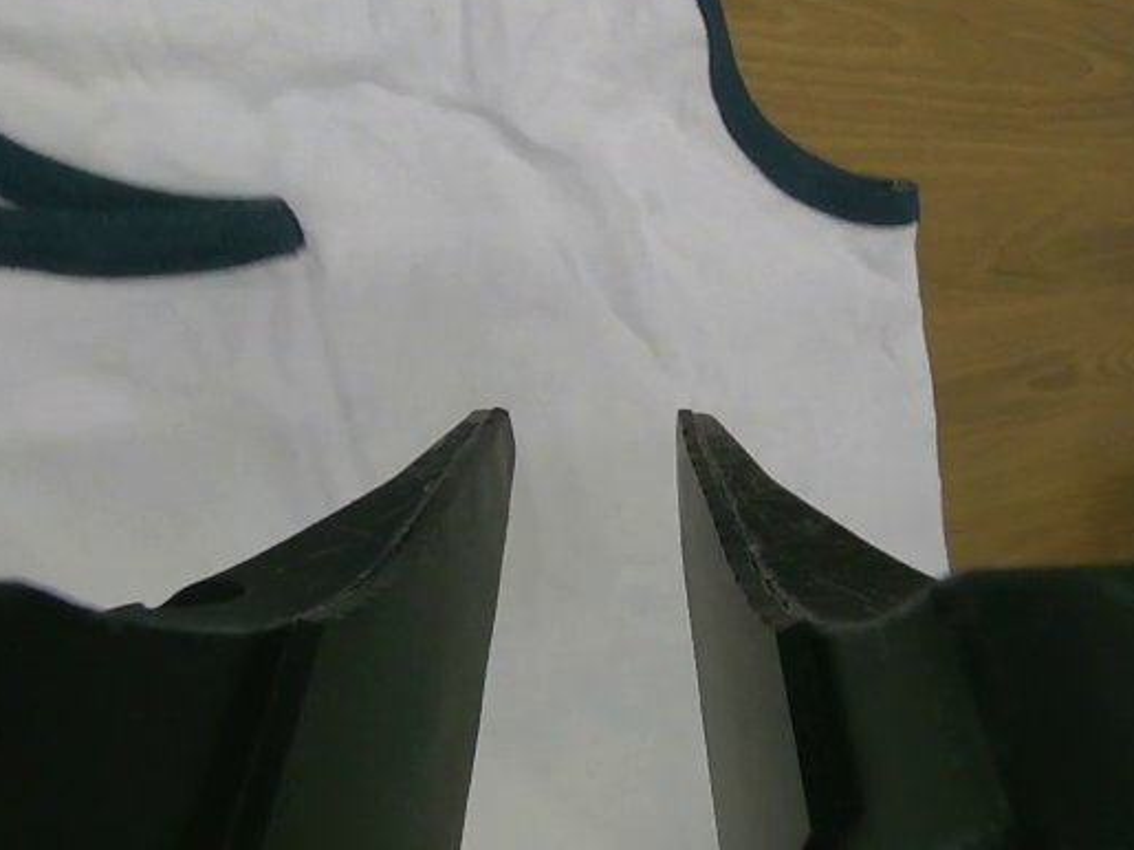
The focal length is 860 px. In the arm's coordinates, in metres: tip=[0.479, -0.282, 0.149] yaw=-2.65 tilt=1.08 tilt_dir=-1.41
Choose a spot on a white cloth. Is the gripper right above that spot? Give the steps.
White cloth: pixel (404, 14)
Where the gripper would land: (379, 425)
Gap right in the picture ≈ 0.002 m
Gap up in the picture ≈ 0.129 m
Picture right, in the arm's axes = (cos(yaw), sin(yaw)) = (cos(-2.65), sin(-2.65)) = (-0.882, -0.472)
Picture up, in the arm's axes = (-sin(yaw), cos(yaw)) = (0.472, -0.882)
Move = gap right × picture right + gap up × picture up = 0.002 × (-0.882, -0.472) + 0.129 × (0.472, -0.882) = (0.059, -0.115) m
Goal = tip + move = (0.479, -0.282) + (0.059, -0.115) = (0.538, -0.397) m
Length of the move = √(0.059² + (-0.115)²) = 0.129 m
Lined up (within 0.02 m)? 0.129 ≥ 0.02, so no
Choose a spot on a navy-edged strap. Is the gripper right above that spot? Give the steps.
Navy-edged strap: pixel (877, 201)
Where the gripper would land: (379, 425)
Gap right in the picture ≈ 0.213 m
Gap up in the picture ≈ 0.096 m
Picture right, in the arm's axes = (cos(yaw), sin(yaw)) = (cos(-2.65), sin(-2.65)) = (-0.882, -0.472)
Picture up, in the arm's axes = (-sin(yaw), cos(yaw)) = (0.472, -0.882)
Move = gap right × picture right + gap up × picture up = 0.213 × (-0.882, -0.472) + 0.096 × (0.472, -0.882) = (-0.143, -0.185) m
Goal = tip + move = (0.479, -0.282) + (-0.143, -0.185) = (0.336, -0.467) m
Length of the move = √((-0.143)² + (-0.185)²) = 0.234 m
Lined up (within 0.02 m)? 0.234 ≥ 0.02, so no
